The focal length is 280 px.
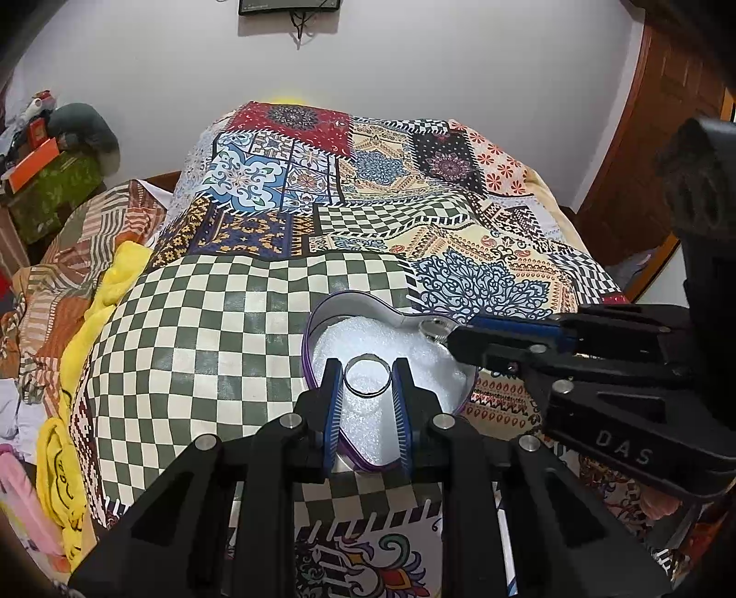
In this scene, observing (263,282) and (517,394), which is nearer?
(517,394)

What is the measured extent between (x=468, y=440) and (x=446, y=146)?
0.657 m

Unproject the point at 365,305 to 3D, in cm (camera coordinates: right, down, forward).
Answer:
(-0.2, 0.6, 17.4)

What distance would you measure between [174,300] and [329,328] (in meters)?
0.111

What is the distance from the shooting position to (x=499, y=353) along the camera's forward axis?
11.2 cm

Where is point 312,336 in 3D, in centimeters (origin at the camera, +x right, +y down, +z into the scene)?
(-3.1, 2.2, 15.3)

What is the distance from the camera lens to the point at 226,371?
148 mm

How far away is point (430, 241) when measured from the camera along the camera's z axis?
255 mm

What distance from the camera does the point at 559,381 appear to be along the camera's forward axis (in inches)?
2.81

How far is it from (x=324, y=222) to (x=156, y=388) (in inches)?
9.81

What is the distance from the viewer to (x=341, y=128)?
52.2 cm

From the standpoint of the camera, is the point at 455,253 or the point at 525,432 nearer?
the point at 525,432

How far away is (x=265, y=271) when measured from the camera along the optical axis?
0.201 meters

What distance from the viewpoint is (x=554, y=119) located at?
1.185 meters

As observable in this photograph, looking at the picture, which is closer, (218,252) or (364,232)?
(218,252)

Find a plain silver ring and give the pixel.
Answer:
[368, 375]

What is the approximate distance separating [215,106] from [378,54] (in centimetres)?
75.9

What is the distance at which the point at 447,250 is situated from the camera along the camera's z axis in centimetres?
25.4
